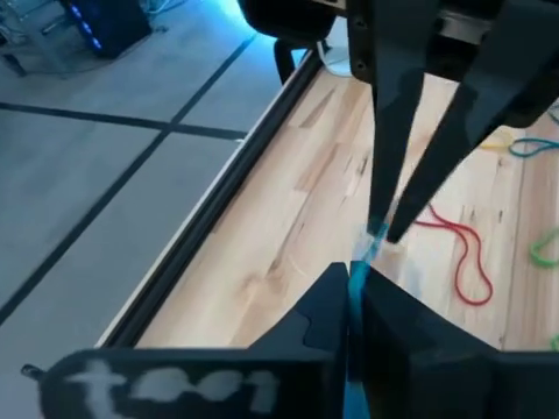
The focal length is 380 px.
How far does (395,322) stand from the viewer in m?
0.067

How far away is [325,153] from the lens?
50.1 cm

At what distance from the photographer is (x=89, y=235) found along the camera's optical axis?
6.076 feet

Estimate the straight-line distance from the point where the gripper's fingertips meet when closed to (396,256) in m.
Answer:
0.283

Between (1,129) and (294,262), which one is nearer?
(294,262)

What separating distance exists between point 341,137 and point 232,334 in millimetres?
292

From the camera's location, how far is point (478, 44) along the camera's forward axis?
0.129m

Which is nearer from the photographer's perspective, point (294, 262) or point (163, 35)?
point (294, 262)

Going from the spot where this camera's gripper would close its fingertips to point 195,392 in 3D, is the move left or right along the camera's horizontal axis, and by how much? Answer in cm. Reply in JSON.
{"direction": "left", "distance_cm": 2.9}

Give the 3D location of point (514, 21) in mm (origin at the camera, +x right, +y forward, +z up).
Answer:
(65, 98, 52)

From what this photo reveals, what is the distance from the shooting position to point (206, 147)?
6.725 feet

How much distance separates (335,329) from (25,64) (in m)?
4.199

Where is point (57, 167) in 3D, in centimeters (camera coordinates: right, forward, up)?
(-128.2, 231.9, 24.7)

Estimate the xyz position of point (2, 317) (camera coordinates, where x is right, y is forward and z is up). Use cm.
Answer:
(-114.6, 167.5, -45.0)

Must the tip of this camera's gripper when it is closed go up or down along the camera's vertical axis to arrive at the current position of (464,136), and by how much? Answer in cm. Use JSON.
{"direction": "up", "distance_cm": 4.2}

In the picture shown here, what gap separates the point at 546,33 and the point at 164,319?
395 millimetres

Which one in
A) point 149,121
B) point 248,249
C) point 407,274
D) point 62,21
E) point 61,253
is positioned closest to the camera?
point 407,274

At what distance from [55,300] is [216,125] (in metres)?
1.151

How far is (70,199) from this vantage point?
81.88 inches

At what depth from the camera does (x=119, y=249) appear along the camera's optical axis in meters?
1.738

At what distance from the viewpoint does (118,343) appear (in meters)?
0.384

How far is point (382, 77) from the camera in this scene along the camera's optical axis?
0.381 feet

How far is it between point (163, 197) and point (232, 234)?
1515 millimetres

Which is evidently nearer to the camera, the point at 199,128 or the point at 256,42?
the point at 199,128

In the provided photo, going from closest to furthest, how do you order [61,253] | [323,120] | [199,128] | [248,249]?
[248,249] < [323,120] < [61,253] < [199,128]

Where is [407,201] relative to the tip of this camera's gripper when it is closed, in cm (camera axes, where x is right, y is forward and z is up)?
(1.8, 0.3, 2.2)

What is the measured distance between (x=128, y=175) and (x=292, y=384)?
2.199m
